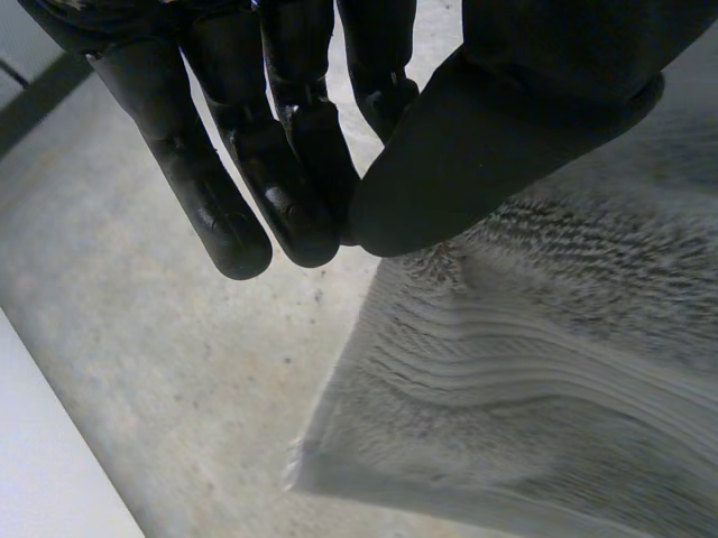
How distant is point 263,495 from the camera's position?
570 mm

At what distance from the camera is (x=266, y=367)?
643 millimetres

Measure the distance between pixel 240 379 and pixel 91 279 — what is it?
414 mm

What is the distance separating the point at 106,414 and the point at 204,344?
0.202 metres

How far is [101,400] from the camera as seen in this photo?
0.721 m

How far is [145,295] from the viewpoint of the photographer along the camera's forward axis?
77.6 centimetres

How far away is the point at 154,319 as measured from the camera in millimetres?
748

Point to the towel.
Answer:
[540,382]

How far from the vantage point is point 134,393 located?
2.306 ft

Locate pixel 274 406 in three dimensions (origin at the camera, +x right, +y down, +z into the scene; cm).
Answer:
(-12.0, 18.7, 61.5)

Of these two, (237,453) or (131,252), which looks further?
(131,252)

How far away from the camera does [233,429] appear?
621 mm

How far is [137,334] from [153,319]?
0.119 feet

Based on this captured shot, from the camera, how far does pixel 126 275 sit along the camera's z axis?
31.96 inches

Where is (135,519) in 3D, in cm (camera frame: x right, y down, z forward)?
(-31.9, 35.1, 61.9)

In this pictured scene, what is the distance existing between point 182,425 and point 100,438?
0.157 meters

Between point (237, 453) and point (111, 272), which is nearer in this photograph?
point (237, 453)
